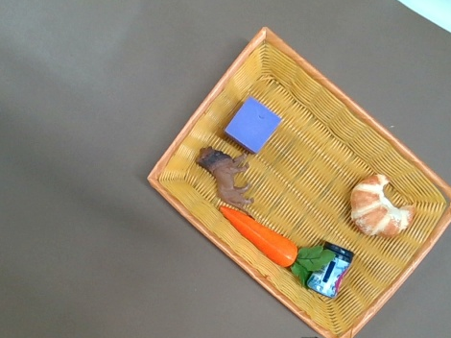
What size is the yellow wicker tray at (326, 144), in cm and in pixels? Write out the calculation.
Actual span: about 39.2 cm
Edge pixels: (202, 103), (406, 278)
Span in pixels = sqrt((406 - 202)^2 + (278 - 103)^2) = 269 px
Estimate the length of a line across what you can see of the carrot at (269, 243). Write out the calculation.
Actual span: about 12.4 cm
Edge pixels: (226, 218), (295, 259)
Span in pixels = sqrt((295 - 226)^2 + (259 - 218)^2) = 80 px
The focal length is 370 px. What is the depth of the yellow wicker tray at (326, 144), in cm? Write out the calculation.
Depth = focal length * actual span / span in pixels = 370 * 39.2 / 269 = 53.9 cm
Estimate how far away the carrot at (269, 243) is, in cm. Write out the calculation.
Depth = focal length * actual span / span in pixels = 370 * 12.4 / 80 = 57.4 cm
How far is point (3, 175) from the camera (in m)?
0.626
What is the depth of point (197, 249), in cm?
61.5
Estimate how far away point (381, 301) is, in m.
0.547
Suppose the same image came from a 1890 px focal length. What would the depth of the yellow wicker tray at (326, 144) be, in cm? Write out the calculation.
Depth = focal length * actual span / span in pixels = 1890 * 39.2 / 269 = 275.4 cm
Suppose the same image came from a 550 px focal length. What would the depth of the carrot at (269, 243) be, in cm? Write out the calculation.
Depth = focal length * actual span / span in pixels = 550 * 12.4 / 80 = 85.2 cm
